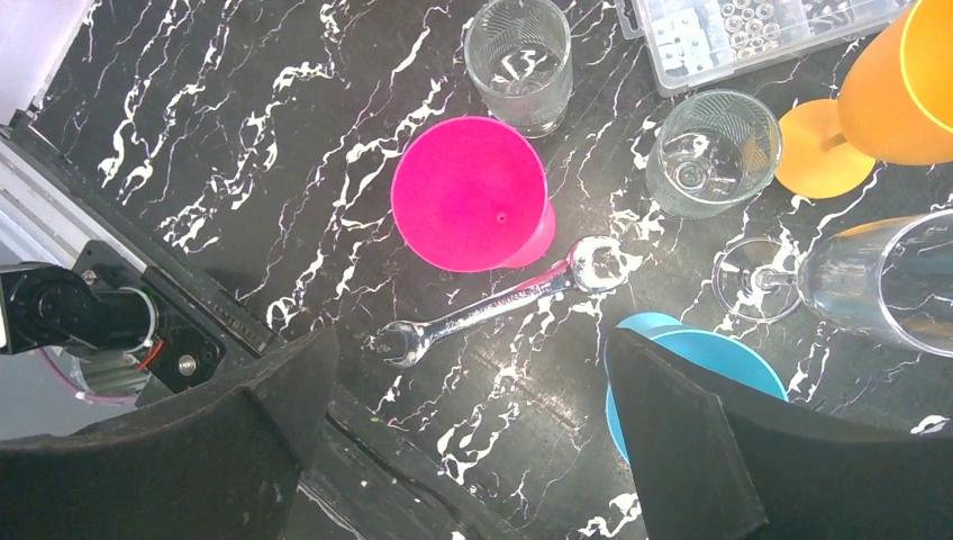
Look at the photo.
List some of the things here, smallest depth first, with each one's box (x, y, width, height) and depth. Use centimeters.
- clear glass tumbler: [646, 90, 135, 128], 35.3 cm
- clear plastic organizer box: [615, 0, 299, 97], 35.5 cm
- clear glass tumbler: [464, 0, 108, 137], 37.8 cm
- clear wine glass: [713, 209, 240, 148], 38.1 cm
- silver wrench: [381, 236, 247, 132], 40.1 cm

